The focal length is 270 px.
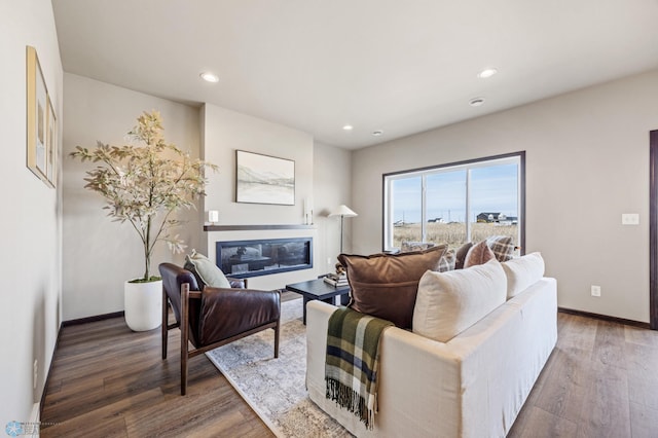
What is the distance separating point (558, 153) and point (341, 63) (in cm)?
284

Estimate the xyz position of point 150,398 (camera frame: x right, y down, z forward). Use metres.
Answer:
(-1.11, 1.12, 1.70)

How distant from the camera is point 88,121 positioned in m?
2.93

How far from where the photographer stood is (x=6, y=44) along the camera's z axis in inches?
40.4

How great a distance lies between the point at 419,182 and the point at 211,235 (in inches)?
140

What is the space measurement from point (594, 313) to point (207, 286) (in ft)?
13.3

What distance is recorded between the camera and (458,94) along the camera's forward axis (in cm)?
323

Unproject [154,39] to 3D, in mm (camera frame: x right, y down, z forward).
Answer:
(-1465, -1509, 2285)

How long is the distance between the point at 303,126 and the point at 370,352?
3.85m

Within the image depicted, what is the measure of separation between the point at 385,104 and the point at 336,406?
334cm

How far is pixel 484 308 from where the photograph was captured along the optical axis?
1369 millimetres

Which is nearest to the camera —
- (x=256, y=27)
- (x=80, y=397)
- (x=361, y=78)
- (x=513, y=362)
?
(x=513, y=362)

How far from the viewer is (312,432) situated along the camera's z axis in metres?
1.41

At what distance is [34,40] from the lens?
1.43 meters

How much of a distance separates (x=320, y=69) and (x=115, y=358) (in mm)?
3147

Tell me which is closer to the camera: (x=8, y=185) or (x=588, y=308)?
(x=8, y=185)

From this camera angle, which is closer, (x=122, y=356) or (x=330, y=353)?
(x=330, y=353)

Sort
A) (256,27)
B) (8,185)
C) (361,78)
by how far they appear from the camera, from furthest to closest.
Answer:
(361,78) > (256,27) > (8,185)

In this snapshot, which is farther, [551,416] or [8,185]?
[551,416]

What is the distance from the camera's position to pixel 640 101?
111 inches

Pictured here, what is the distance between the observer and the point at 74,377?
1911 mm

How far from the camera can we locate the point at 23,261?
1255 millimetres

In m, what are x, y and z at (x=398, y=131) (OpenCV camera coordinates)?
(1.18, -1.49, 4.61)
